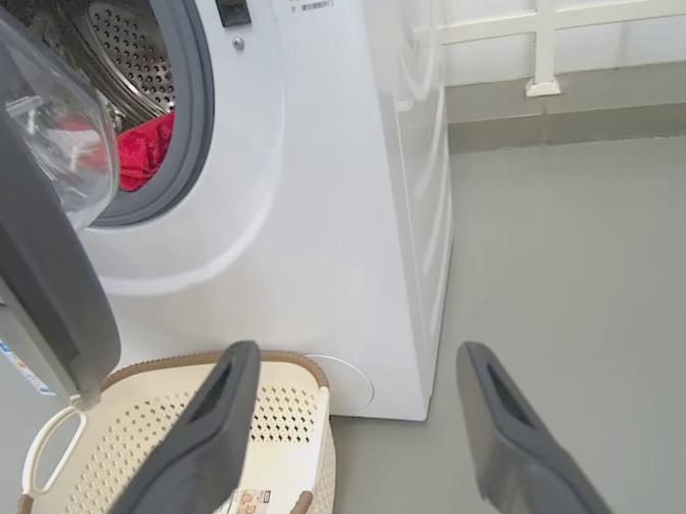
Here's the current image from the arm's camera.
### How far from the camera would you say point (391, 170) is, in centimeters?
I'd estimate 40.8 centimeters.

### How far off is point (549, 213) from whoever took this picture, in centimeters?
I'd say 95.2 centimeters.

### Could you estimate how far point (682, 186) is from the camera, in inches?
The camera is 37.0 inches from point (682, 186).

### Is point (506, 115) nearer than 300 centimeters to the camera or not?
yep

